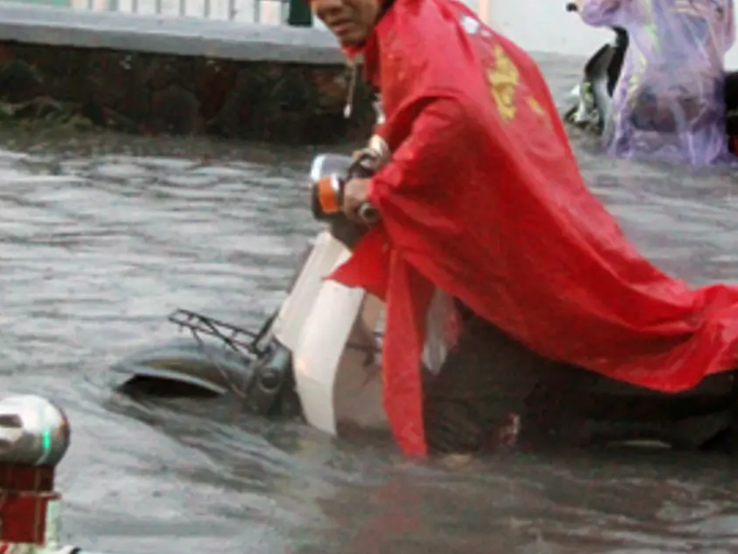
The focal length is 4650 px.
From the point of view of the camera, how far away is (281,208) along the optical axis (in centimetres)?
1908

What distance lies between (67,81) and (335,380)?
44.7 ft

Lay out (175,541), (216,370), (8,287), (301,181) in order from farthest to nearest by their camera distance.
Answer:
(301,181) > (8,287) > (216,370) > (175,541)

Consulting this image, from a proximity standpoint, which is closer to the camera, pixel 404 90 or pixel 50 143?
pixel 404 90

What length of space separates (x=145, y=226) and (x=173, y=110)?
6392mm

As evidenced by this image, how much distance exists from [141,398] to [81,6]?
27.0m

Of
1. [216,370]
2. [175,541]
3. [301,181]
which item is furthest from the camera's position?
[301,181]

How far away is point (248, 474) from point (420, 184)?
0.84 meters

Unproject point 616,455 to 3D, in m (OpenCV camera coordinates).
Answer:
(0.59, 0.42, 11.03)

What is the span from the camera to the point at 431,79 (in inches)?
402

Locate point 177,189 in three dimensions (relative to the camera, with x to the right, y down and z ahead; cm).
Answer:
(-82, -38, 1998)

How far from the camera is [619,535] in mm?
9832

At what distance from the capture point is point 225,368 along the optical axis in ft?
37.5

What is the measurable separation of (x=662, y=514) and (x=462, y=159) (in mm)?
893

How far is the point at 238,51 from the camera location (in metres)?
23.5

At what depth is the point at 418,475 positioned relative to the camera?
10535mm

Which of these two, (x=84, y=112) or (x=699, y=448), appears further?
(x=84, y=112)

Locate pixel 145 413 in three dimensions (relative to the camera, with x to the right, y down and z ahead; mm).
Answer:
(-559, 340, 11620)

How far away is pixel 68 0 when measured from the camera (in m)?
36.5

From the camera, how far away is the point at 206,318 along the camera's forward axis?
39.5 feet

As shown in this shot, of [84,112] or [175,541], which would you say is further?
[84,112]

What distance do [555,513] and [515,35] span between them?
98.4ft

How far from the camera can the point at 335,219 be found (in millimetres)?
10469
